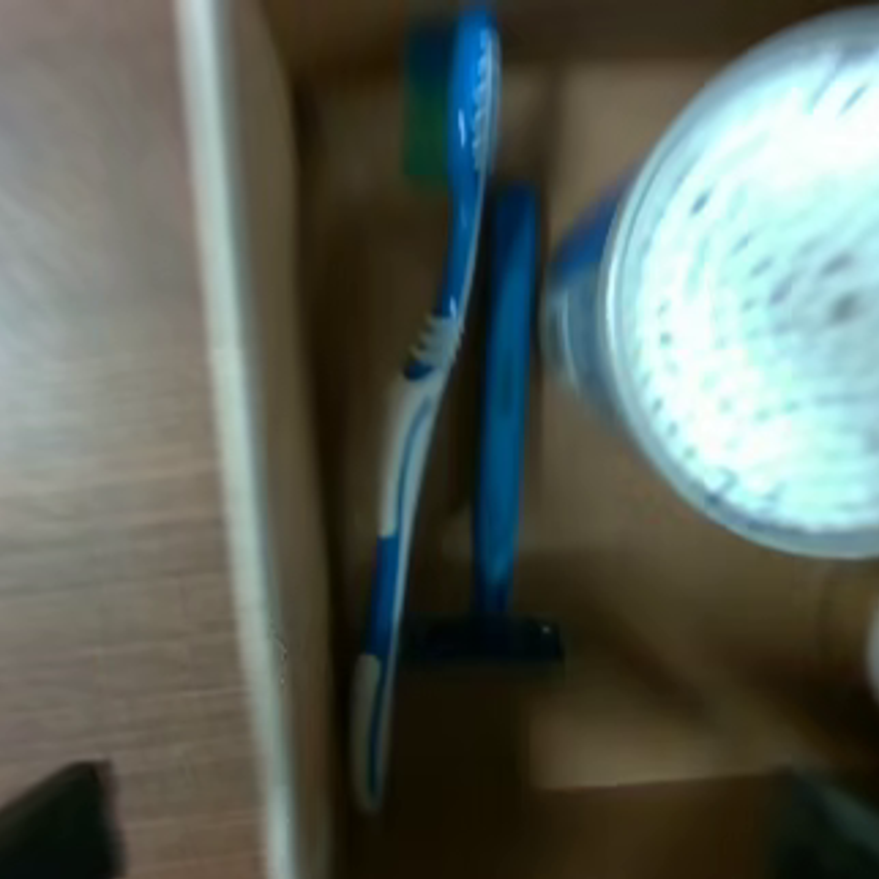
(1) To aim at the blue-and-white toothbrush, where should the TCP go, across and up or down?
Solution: right by 0.8 cm, then up by 7.1 cm
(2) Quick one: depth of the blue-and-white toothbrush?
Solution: roughly 20.6 cm
